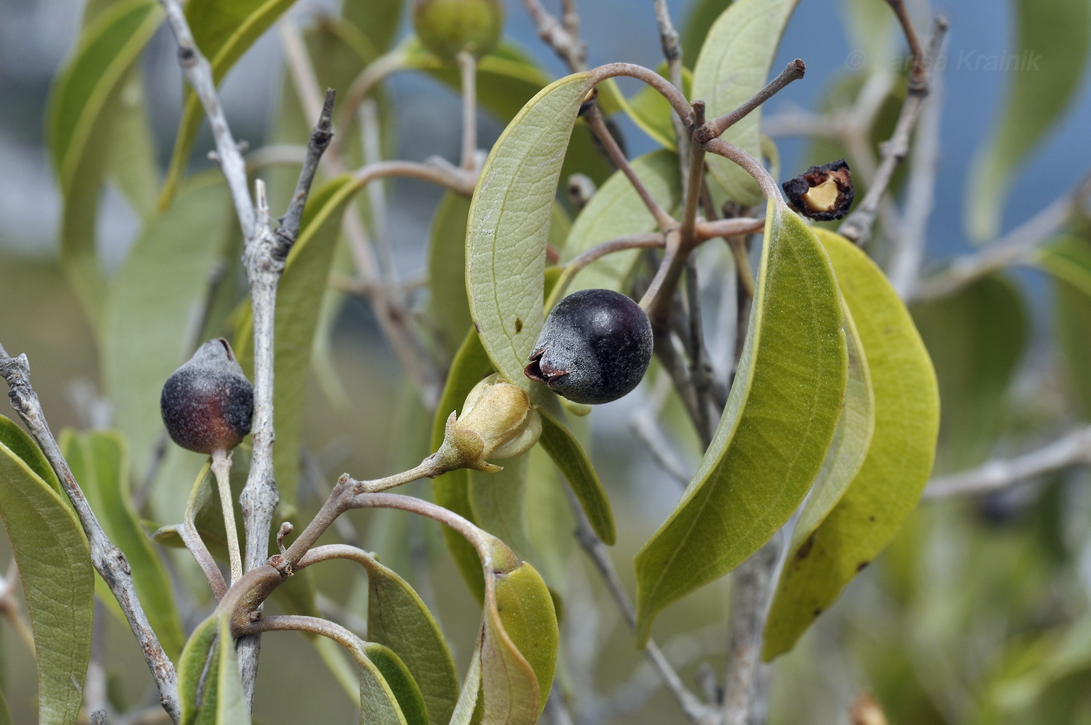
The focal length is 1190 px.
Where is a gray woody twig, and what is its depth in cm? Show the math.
Location: (902, 129)
Endpoints: (859, 245), (938, 15)
Apparent size = sqrt((938 - 859)**2 + (245 - 15)**2) = 243 px
Real size ~ 2.6 cm
Distance = focal length * real size / apparent size = 1190 * 2.6 / 243 = 12.7 cm
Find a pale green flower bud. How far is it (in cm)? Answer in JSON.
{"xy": [491, 426], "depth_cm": 8.9}
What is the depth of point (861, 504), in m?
0.11
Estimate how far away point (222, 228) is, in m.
0.19
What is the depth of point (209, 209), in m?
0.19
